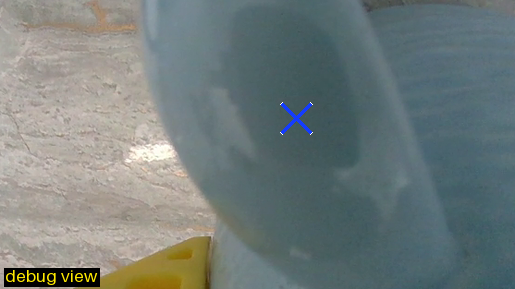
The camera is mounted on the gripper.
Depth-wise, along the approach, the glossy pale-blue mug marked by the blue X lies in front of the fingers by 6mm.
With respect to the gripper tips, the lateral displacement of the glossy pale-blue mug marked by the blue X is 14mm right.
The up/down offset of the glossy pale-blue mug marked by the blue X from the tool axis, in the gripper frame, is 36mm up.
